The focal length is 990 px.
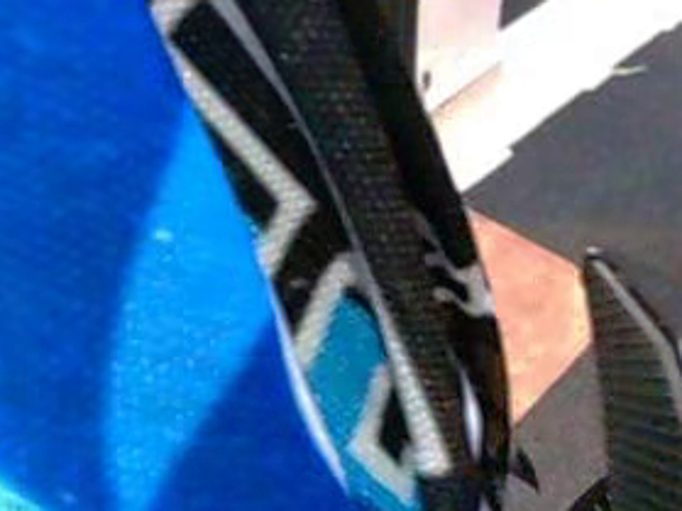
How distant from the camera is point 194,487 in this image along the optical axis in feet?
0.236

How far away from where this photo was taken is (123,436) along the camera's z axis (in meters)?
0.070

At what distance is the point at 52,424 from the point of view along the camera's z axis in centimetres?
6.9

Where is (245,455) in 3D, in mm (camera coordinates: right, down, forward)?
(-7, 14, 73)

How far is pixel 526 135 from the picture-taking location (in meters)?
1.308

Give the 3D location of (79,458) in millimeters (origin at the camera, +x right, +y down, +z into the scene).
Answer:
(-18, 14, 69)

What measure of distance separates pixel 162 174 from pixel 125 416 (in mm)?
17

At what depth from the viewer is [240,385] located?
7.2 cm

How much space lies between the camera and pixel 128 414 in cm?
7.0

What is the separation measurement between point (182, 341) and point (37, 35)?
0.91 inches

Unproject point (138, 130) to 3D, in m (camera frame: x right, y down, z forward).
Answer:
(-0.014, -0.009, 0.067)

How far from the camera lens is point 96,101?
0.066 metres

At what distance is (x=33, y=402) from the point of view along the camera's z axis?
0.068 metres

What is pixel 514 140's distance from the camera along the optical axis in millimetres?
1299
